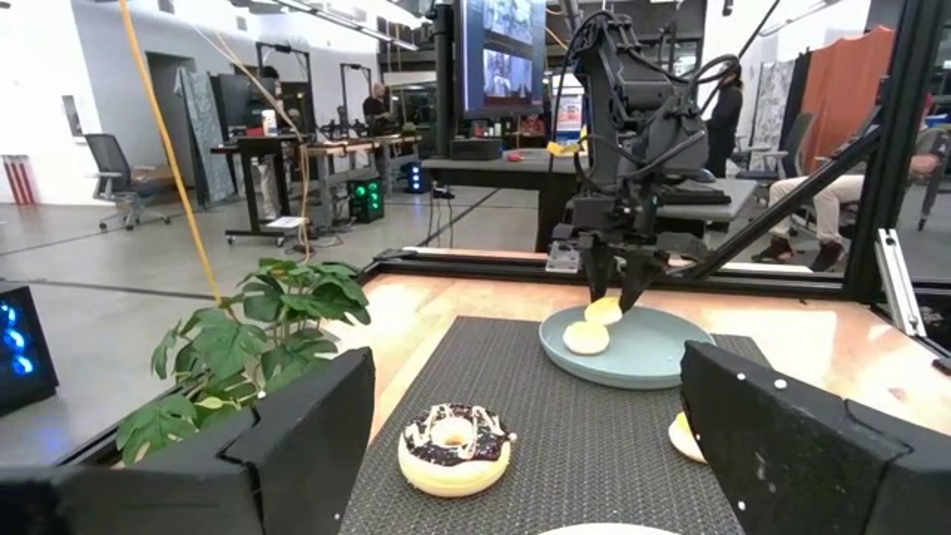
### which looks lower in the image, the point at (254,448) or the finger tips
The point at (254,448)

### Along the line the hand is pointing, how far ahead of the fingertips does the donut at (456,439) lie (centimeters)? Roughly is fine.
19 centimeters

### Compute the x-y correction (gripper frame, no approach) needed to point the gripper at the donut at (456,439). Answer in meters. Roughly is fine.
0.03 meters to the left, 0.18 meters down

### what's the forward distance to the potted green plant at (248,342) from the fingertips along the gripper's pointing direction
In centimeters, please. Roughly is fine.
22 centimeters

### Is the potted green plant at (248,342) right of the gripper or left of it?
Left

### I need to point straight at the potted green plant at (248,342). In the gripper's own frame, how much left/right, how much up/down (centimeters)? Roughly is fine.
18 centimeters to the left, 12 centimeters down

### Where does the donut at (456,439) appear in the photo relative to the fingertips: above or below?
Below

